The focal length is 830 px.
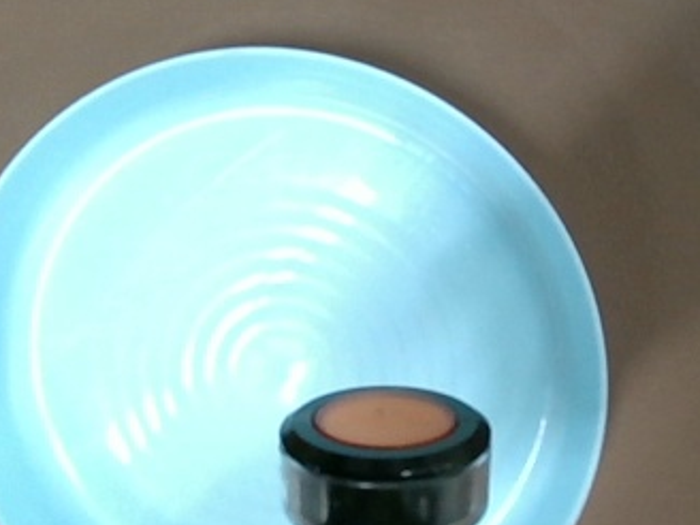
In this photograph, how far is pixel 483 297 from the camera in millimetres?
229

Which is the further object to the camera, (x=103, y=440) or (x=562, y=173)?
(x=103, y=440)

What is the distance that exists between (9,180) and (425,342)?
12.2 centimetres

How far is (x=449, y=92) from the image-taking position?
23.0cm

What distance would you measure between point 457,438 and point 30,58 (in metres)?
0.181

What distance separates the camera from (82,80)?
0.805 ft

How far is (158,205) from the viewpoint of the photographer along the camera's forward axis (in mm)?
241

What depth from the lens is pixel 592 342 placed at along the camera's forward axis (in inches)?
8.59

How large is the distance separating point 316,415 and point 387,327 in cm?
10.0

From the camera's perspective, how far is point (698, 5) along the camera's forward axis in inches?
8.50

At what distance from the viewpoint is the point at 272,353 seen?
9.58 inches

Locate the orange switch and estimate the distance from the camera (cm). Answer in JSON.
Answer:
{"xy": [383, 464], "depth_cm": 11.7}

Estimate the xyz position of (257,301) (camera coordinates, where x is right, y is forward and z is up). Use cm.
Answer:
(-2.6, 24.2, -1.2)

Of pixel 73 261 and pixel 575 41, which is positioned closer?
pixel 575 41

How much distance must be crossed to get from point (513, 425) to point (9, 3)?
18.5cm

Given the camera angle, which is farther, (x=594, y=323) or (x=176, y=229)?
(x=176, y=229)

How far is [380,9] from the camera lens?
0.752ft

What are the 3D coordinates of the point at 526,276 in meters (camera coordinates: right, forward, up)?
(0.049, 0.224, -0.004)
